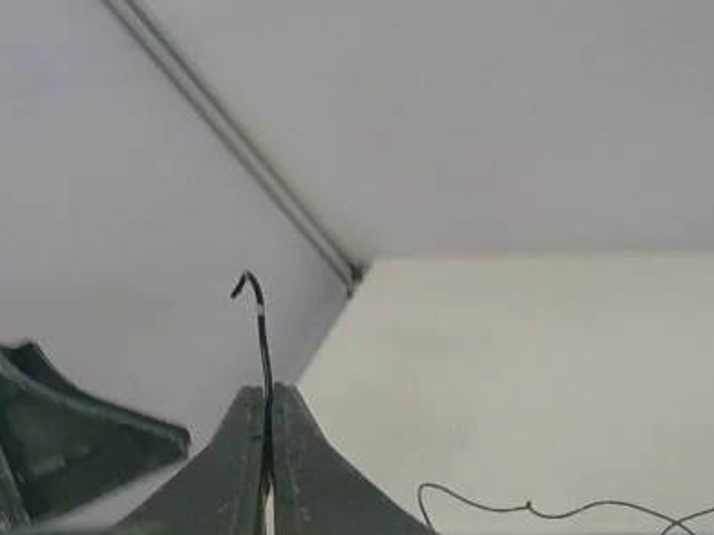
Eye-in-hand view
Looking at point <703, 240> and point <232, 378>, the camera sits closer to point <703, 240>.
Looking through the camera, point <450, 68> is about 66 cm away.
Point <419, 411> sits 75 cm from the camera.
